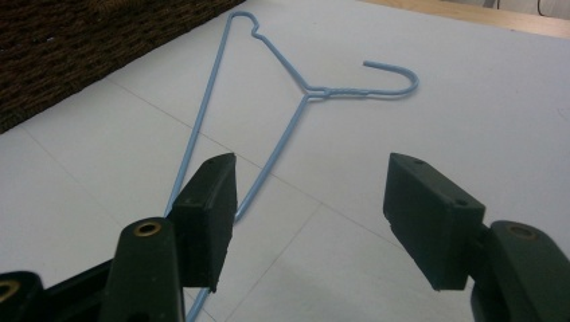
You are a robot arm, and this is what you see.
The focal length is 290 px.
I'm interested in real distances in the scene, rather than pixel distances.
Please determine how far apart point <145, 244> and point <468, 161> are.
21.2 centimetres.

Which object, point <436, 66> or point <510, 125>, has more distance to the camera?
Point <436, 66>.

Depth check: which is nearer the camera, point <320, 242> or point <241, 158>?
Point <320, 242>.

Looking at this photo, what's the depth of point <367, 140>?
22.5 centimetres.

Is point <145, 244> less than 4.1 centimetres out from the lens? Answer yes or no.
No.

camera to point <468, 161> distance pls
20.2 centimetres.

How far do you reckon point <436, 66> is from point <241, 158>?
20.8 centimetres.

